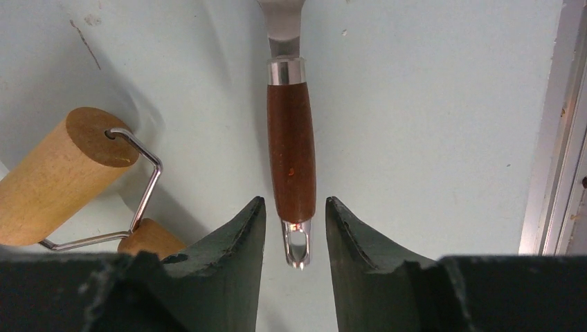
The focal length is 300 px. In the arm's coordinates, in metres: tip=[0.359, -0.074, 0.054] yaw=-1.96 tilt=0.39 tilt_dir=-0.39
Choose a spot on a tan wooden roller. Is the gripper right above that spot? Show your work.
Tan wooden roller: pixel (78, 160)
Spot straight below the gripper: (294, 185)
Offset right in the picture ≈ -0.106 m
Offset up in the picture ≈ 0.021 m
Picture right, in the arm's axes = (cos(yaw), sin(yaw)) = (cos(-1.96), sin(-1.96)) = (-0.379, -0.925)
Picture up, in the arm's axes = (-sin(yaw), cos(yaw)) = (0.925, -0.379)
Move = offset right * picture right + offset up * picture up = -0.106 * (-0.379, -0.925) + 0.021 * (0.925, -0.379) = (0.060, 0.090) m
New position = tip + move = (0.359, -0.074) + (0.060, 0.090) = (0.419, 0.016) m
Distance to move = sqrt(0.060^2 + 0.090^2) = 0.108 m
Lined up (within 0.02 m)? 0.108 >= 0.02, so no
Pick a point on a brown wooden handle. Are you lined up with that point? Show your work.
Brown wooden handle: pixel (288, 98)
Spot straight below the gripper: (294, 185)
Offset right in the picture ≈ -0.002 m
Offset up in the picture ≈ 0.045 m
Picture right, in the arm's axes = (cos(yaw), sin(yaw)) = (cos(-1.96), sin(-1.96)) = (-0.379, -0.925)
Picture up, in the arm's axes = (-sin(yaw), cos(yaw)) = (0.925, -0.379)
Move = offset right * picture right + offset up * picture up = -0.002 * (-0.379, -0.925) + 0.045 * (0.925, -0.379) = (0.042, -0.015) m
New position = tip + move = (0.359, -0.074) + (0.042, -0.015) = (0.401, -0.089) m
Distance to move = sqrt(0.042^2 + (-0.015)^2) = 0.045 m
Lined up (within 0.02 m)? 0.045 >= 0.02, so no
